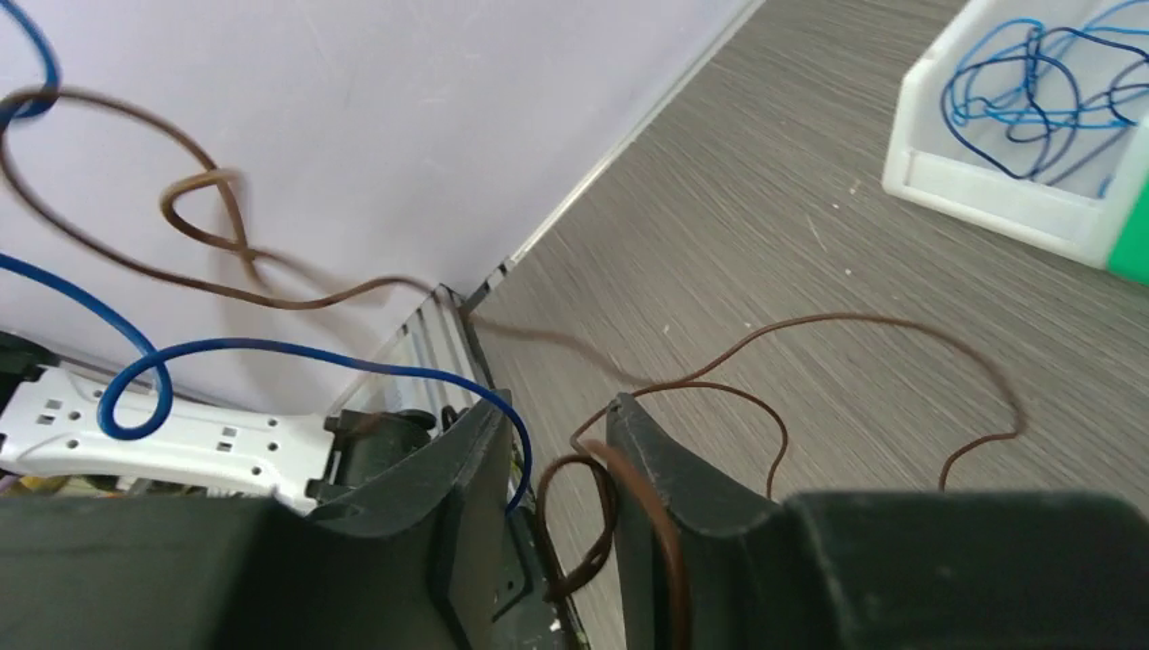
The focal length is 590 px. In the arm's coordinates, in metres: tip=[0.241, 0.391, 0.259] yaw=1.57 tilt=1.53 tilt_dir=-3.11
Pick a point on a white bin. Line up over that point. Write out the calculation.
White bin: pixel (1071, 222)
Going straight down, the gripper lands at: (855, 586)
Offset right in the picture ≈ 0.151 m
Offset up in the picture ≈ 0.127 m
Picture right, in the arm's axes = (cos(yaw), sin(yaw)) = (cos(1.57), sin(1.57)) = (0.001, 1.000)
Picture up, in the arm's axes = (-sin(yaw), cos(yaw)) = (-1.000, 0.001)
Move = offset right × picture right + offset up × picture up = 0.151 × (0.001, 1.000) + 0.127 × (-1.000, 0.001) = (-0.127, 0.151) m
New position = tip + move = (0.241, 0.391) + (-0.127, 0.151) = (0.114, 0.542) m
Length of the move = √((-0.127)² + 0.151²) = 0.197 m
Lined up already (within 0.02 m)? 0.197 ≥ 0.02, so no
